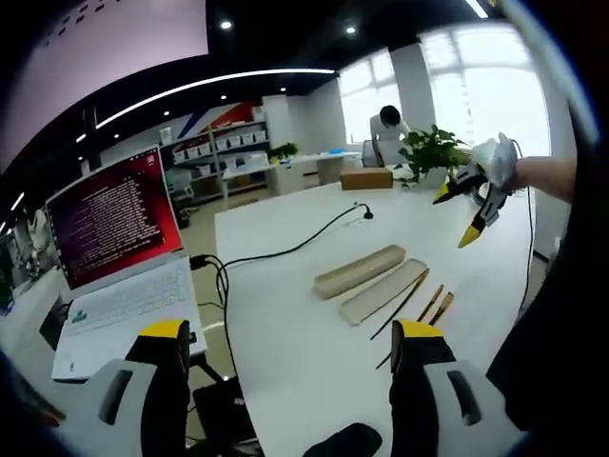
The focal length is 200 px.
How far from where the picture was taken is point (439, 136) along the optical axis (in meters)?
0.86

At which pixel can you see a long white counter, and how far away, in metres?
(285,362), 0.265 metres

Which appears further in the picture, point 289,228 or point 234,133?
point 234,133

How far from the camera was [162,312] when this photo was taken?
0.23m

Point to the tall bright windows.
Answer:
(485,86)

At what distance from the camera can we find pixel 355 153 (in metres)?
3.24

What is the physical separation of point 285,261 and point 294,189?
8.784ft

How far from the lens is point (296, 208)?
912mm

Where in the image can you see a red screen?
[119, 257]

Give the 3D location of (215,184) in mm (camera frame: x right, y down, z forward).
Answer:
(-2298, -1272, 5163)

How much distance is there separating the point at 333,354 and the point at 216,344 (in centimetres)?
132.5

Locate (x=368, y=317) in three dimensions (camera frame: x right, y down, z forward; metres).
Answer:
(0.127, 0.157, 0.322)

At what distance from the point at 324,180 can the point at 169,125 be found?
471.6cm

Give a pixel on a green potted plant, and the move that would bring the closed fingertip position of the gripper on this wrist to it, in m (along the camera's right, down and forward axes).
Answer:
(433, 152), offset (0.762, -0.483, 0.755)

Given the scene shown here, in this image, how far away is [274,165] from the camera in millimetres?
3026

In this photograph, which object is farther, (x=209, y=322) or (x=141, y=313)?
(x=209, y=322)

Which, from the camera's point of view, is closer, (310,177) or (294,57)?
(294,57)

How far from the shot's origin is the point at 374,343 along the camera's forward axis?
0.884 ft

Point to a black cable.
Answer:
(286, 252)

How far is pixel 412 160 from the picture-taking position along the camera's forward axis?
0.94 m

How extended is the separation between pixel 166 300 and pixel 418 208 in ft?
2.86

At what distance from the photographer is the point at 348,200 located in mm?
920

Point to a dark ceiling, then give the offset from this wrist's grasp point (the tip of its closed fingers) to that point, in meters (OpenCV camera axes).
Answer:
[216,88], offset (-2.121, -3.737, 3.822)
